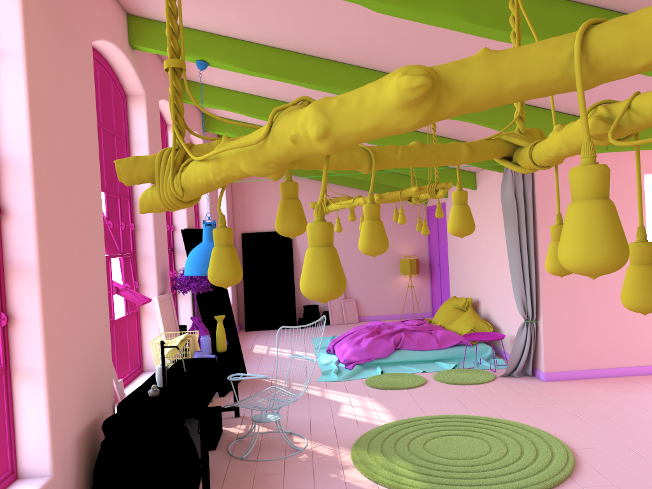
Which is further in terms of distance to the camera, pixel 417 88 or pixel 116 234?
pixel 116 234

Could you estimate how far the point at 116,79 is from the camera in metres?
5.41

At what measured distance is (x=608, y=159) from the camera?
7.17m

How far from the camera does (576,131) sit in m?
1.43

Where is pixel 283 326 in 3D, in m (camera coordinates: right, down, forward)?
(-0.37, 0.65, 4.86)

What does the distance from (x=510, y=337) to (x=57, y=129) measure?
6.78 meters

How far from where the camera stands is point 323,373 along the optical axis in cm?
813

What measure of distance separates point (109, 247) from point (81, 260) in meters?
1.01

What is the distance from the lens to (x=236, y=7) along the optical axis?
4.50 meters

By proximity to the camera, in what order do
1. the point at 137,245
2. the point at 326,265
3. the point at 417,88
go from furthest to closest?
the point at 137,245, the point at 326,265, the point at 417,88

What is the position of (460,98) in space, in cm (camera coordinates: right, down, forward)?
(22, -26, 95)

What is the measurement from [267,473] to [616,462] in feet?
9.50

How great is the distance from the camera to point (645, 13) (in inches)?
33.3

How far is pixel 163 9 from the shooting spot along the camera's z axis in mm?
4877

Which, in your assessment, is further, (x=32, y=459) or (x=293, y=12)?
(x=293, y=12)

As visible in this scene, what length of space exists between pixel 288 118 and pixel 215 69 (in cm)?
568

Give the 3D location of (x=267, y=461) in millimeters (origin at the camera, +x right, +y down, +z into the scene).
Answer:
(-521, 1887, 5052)

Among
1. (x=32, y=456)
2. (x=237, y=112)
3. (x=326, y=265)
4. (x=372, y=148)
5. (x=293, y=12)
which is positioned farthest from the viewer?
(x=237, y=112)

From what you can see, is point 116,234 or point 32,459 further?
point 116,234

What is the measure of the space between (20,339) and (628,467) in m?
4.53

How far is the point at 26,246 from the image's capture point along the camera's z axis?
3164mm

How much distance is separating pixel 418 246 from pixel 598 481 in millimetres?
9029

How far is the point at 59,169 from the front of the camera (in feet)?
11.5
